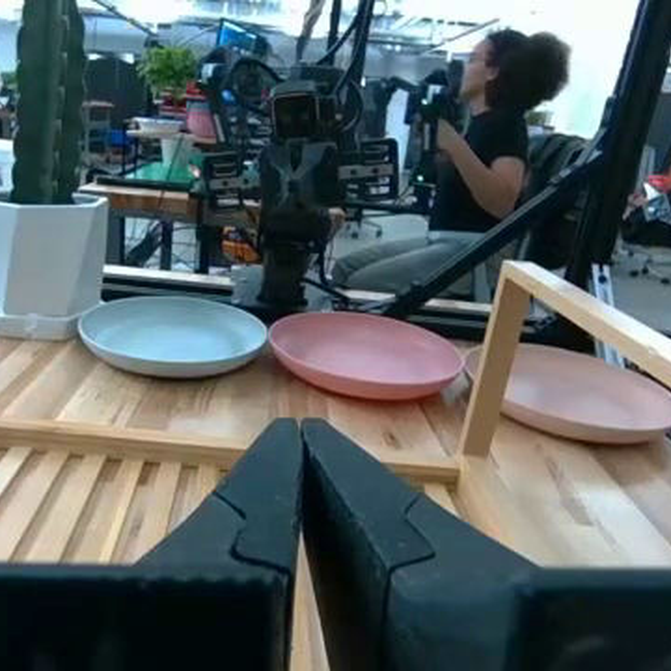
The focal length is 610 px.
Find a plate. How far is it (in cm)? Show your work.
Pixel: (164, 336)
Edge pixels: (81, 337), (265, 337)
Apparent span = 265 - 81 = 184 px
Physical span: about 19.2 cm
Depth = focal length * physical span / apparent span = 610 * 19.2 / 184 = 63.7 cm
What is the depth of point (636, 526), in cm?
42.3
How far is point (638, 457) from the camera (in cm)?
51.8
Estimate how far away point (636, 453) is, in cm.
52.5
